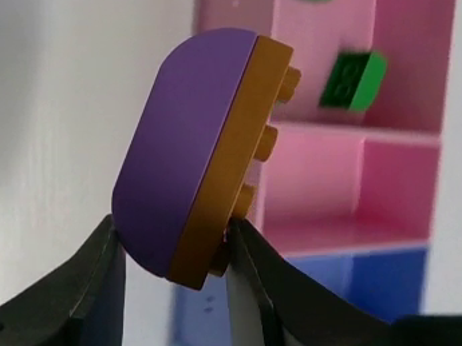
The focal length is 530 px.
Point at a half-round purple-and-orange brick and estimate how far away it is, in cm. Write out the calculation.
Pixel: (220, 83)
Opposite edges: (151, 273), (247, 29)
Size in the image = √((247 − 151)² + (273 − 29)²) = 262 px
True size ≈ 6.2 cm
Depth = focal length × true size / size in the image = 530 × 6.2 / 262 = 12.5 cm
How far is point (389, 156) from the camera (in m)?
0.41
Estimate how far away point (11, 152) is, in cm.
28.3
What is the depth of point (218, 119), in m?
0.12
